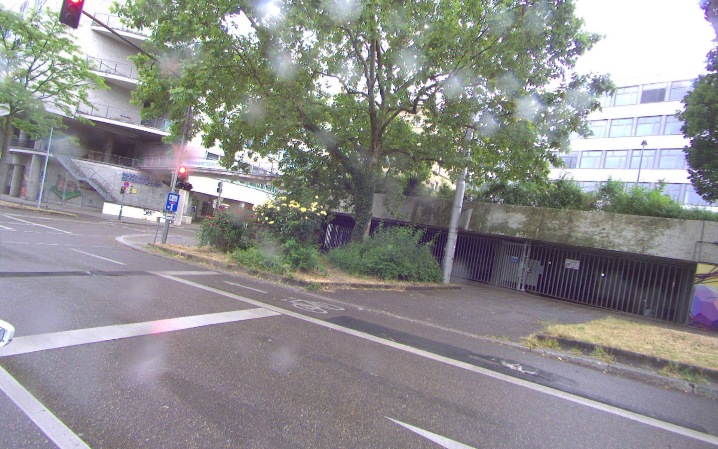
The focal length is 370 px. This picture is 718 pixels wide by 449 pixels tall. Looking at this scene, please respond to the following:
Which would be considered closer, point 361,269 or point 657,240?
point 361,269

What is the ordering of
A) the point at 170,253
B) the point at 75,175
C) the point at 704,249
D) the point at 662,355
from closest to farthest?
the point at 662,355
the point at 170,253
the point at 704,249
the point at 75,175

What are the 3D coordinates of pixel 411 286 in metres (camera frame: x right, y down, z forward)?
(1.76, 1.71, 12.71)

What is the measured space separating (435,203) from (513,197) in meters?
4.22

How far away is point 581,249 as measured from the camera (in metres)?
17.8

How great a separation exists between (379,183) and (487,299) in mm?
9096

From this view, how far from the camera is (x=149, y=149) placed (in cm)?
4342

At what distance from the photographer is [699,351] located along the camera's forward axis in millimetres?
6851

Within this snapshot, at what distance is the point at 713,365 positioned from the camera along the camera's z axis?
5.99 m

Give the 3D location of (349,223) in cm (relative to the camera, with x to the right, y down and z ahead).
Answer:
(-86, -82, 2765)

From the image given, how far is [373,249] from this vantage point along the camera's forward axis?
14.7m

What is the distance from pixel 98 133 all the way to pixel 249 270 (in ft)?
142

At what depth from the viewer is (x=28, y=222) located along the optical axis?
18782mm

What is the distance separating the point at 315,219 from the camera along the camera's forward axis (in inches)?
443

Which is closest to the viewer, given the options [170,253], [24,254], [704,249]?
[24,254]

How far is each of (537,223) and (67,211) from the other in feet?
119

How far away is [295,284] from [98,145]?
59.6 meters

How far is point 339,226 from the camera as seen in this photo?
28.3m

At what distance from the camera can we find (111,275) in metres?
7.66

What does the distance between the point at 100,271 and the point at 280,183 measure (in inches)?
529

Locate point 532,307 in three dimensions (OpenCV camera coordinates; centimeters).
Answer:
(593, 240, 1275)

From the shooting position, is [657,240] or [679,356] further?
[657,240]

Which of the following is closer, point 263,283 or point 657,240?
point 263,283
